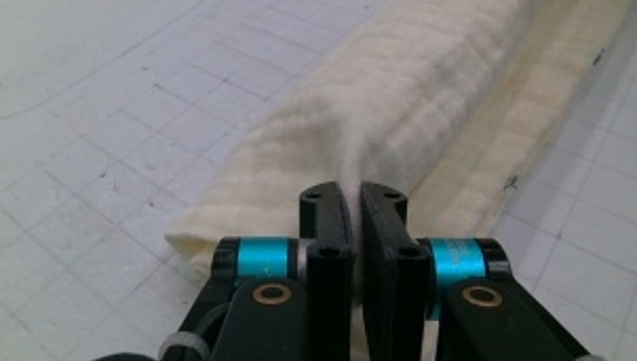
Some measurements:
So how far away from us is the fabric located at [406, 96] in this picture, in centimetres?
about 12.2 cm
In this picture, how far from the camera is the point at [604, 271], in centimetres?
about 13.8 cm
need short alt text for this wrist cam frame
Black gripper pinching folded cream cloth
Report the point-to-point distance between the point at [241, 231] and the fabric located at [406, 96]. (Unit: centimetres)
about 5.5 cm
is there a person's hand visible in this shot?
No, there's no hand in view.
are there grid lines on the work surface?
Yes, faint ones
